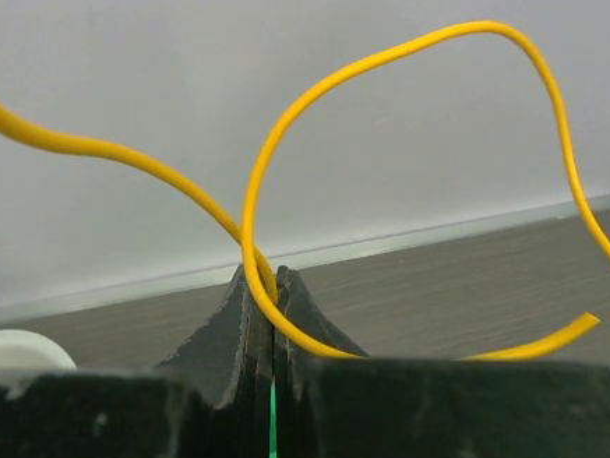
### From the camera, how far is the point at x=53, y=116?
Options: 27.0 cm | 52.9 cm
52.9 cm

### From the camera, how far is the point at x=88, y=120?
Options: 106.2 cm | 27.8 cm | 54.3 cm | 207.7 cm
54.3 cm

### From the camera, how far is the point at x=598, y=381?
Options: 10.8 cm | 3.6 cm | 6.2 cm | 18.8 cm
3.6 cm

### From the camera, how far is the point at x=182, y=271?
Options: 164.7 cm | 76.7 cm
76.7 cm

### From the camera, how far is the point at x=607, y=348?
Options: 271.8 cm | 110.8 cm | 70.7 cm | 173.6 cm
70.7 cm

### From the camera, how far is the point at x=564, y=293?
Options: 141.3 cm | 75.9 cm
75.9 cm

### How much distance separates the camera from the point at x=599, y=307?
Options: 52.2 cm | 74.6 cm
74.6 cm

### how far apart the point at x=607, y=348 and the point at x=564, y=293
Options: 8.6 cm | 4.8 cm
8.6 cm

